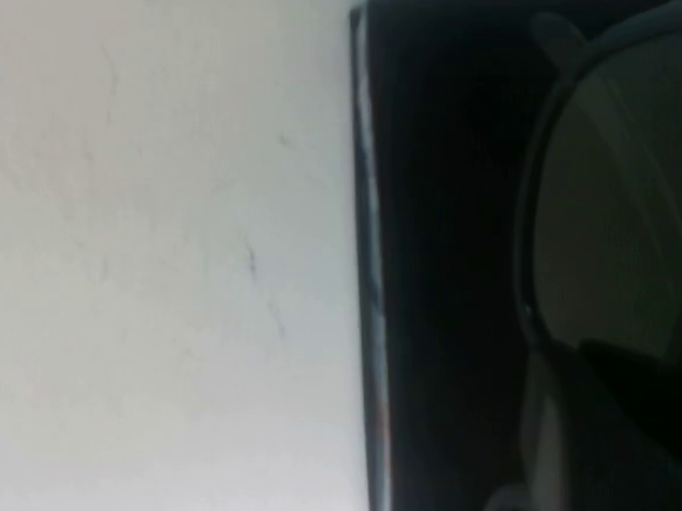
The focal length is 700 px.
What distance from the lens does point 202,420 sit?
21.1 cm

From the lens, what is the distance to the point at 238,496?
214 mm

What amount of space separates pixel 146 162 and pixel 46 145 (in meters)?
0.028

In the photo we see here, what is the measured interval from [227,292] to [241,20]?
77mm

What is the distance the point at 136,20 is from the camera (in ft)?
0.645

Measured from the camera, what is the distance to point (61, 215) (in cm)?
20.1

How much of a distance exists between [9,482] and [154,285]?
7.3 cm

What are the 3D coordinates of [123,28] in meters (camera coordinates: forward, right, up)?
(0.197, -0.060, 0.063)

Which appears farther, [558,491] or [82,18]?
[82,18]

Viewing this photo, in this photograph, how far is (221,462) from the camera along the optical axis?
213 mm

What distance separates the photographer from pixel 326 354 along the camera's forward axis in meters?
0.210

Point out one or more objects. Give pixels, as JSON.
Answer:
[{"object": "case", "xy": [447, 265]}, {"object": "glasses", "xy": [618, 193]}]

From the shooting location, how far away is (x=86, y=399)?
20.8 centimetres

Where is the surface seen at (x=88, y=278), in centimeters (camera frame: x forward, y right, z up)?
(20.4, -7.3, -0.7)

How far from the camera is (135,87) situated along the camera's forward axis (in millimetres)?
198

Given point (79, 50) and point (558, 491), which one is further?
point (79, 50)

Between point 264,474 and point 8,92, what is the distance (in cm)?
13.3
